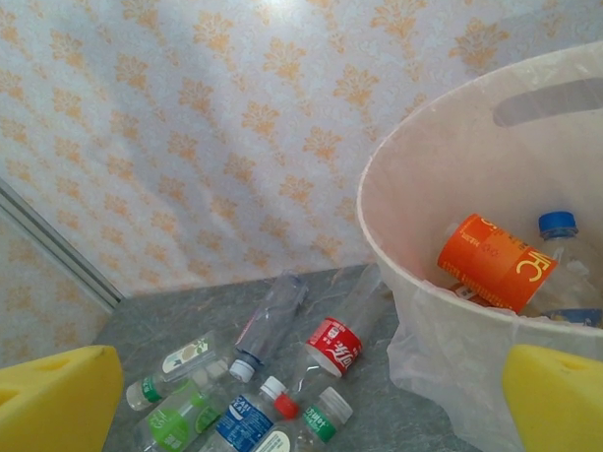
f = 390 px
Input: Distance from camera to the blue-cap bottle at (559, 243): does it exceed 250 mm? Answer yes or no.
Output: yes
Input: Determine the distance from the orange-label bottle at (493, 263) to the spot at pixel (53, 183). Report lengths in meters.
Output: About 0.756 m, straight-line.
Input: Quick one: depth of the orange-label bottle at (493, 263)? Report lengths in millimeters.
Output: 306 mm or so.
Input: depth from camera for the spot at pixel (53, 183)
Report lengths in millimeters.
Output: The depth is 725 mm.
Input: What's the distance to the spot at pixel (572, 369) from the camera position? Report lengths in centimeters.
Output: Roughly 7.6 cm from the viewpoint.
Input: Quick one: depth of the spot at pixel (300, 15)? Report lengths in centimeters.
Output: That's 43.5 cm.
